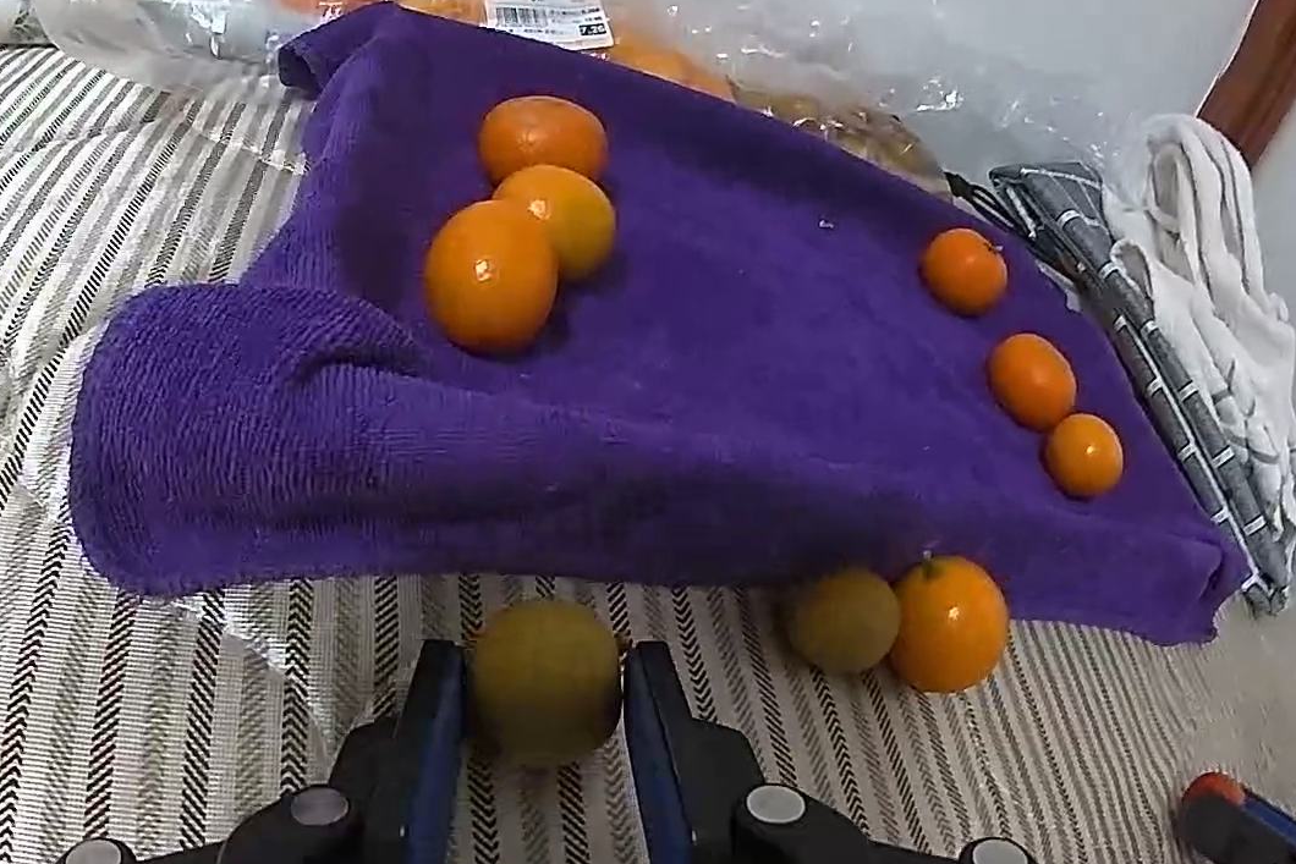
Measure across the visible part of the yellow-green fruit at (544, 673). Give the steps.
Real span ≈ 2.8 cm
Opposite edges: (540, 598), (549, 767)
Span in pixels = sqrt((549 - 540)^2 + (767 - 598)^2) = 169 px
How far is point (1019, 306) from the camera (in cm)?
30.7
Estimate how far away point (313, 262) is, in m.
0.129
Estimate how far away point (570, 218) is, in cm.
18.6
